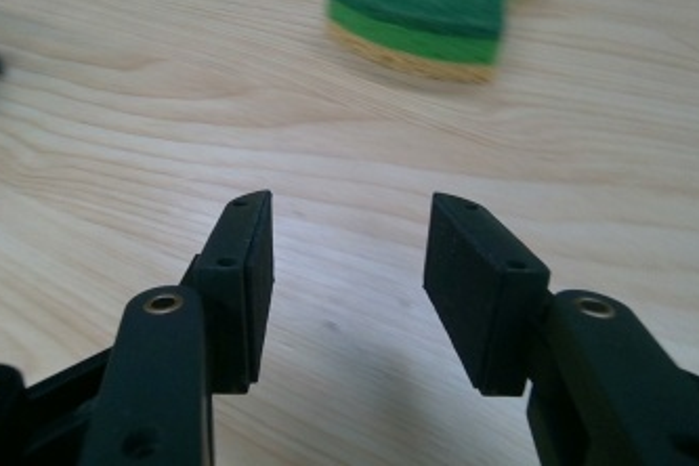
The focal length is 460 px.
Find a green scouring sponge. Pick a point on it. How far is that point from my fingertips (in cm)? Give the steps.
Where the fingertips would meet: pixel (350, 240), depth ~ 11.2 cm
Green scouring sponge: pixel (414, 11), depth ~ 17.3 cm
Forward = object depth - fingertip depth = 17.3 - 11.2 = 6.1 cm
Right of the fingertips ~ 2.9 cm
Down from the fingertips ~ -8.4 cm
Distance = sqrt(forward**2 + right**2 + down**2) = sqrt(6.1**2 + 2.9**2 + (-8.4)**2) = 10.8 cm
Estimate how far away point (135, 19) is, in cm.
22.6
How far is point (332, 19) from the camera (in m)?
0.199
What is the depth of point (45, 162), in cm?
17.5
